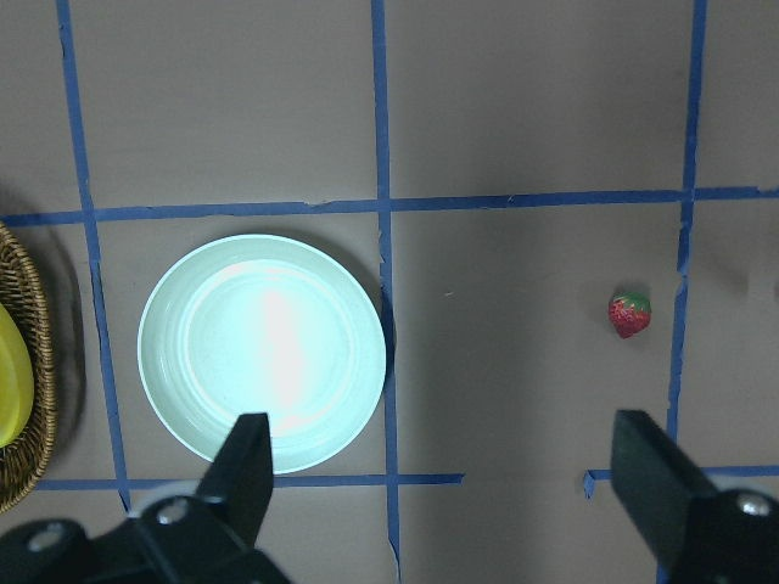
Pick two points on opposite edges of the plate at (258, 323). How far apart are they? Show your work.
Physical size ≈ 19.8 cm
Opposite edges: (139, 329), (384, 374)
Size in the image = √((384 − 139)² + (374 − 329)²) = 249 px
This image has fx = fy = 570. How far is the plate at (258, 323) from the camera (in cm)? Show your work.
Distance = focal length × physical size / size in the image = 570 × 19.8 / 249 = 45.3 cm
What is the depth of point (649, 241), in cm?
45.0
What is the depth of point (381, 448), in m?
0.489
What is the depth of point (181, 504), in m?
0.102
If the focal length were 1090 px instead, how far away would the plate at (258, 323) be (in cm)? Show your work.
Distance = focal length × physical size / size in the image = 1090 × 19.8 / 249 = 86.7 cm
